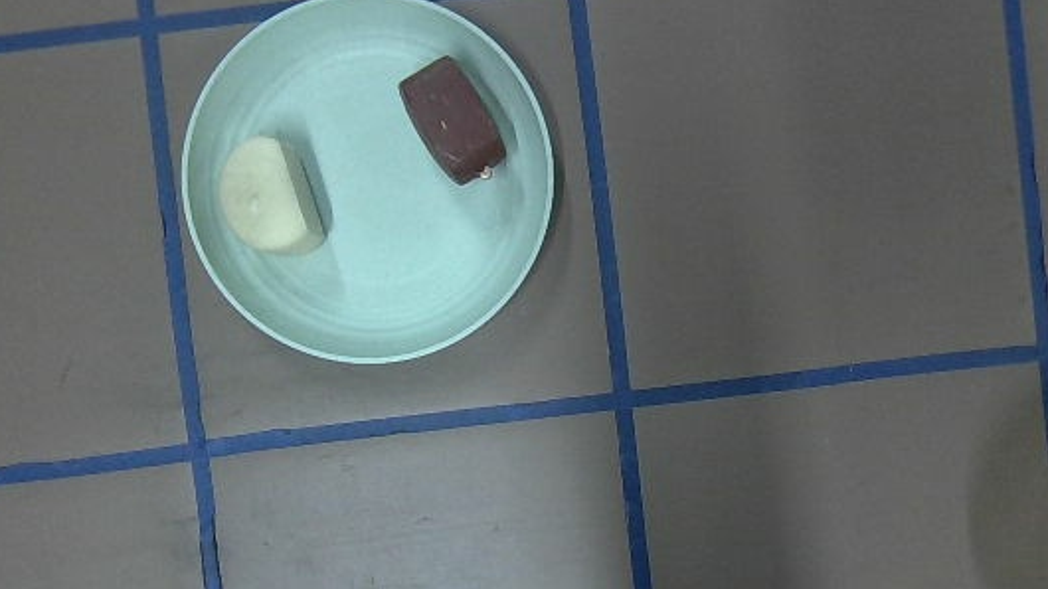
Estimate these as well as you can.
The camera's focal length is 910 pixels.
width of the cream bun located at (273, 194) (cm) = 4.6
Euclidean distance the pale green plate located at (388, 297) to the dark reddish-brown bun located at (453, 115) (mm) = 109
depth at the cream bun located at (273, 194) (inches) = 18.8
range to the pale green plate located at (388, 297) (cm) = 51.4
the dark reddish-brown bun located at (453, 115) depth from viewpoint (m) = 0.471
